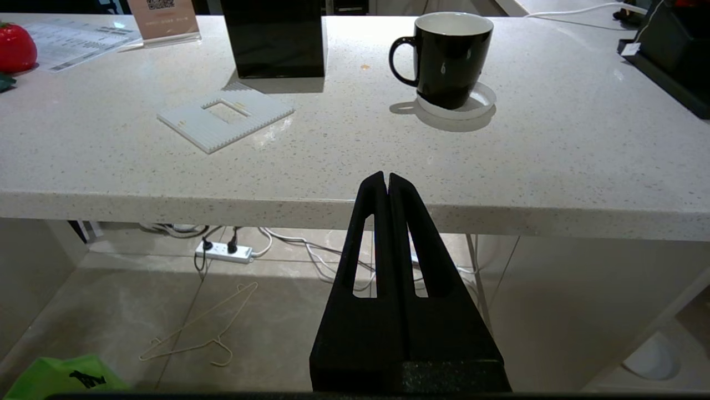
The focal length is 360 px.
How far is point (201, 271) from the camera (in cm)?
134.4
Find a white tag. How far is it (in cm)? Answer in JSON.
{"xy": [632, 48], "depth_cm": 57.2}
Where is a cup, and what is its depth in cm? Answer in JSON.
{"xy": [450, 40], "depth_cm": 40.4}
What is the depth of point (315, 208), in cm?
35.2
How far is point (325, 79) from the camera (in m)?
0.55
